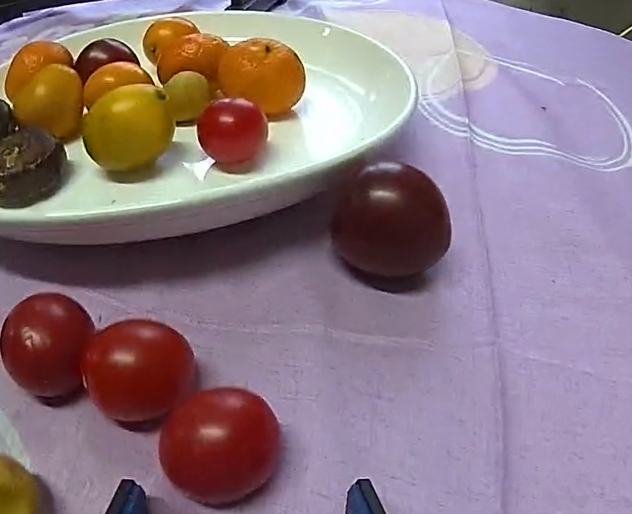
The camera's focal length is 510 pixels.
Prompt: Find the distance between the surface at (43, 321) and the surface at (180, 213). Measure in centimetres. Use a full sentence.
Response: The 3D distance between the surface at (43, 321) and the surface at (180, 213) comes to 5.3 cm.

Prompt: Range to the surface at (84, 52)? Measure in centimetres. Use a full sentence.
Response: Looking through the camera, the surface at (84, 52) is about 25.9 cm away.

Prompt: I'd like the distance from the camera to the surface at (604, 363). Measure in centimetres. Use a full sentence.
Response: In camera coordinates, the surface at (604, 363) has a depth of 15.7 cm.

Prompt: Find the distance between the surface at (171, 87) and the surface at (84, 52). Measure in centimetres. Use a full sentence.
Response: Taking depth into account, the surface at (171, 87) and the surface at (84, 52) are 7.2 cm apart.

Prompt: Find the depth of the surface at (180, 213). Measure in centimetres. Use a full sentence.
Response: In camera coordinates, the surface at (180, 213) has a depth of 15.5 cm.

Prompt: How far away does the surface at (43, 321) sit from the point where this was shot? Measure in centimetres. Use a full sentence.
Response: The depth of the surface at (43, 321) is 13.1 cm.

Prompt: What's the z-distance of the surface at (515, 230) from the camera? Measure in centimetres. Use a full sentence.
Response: Measured from the camera, the surface at (515, 230) is 20.6 cm away.

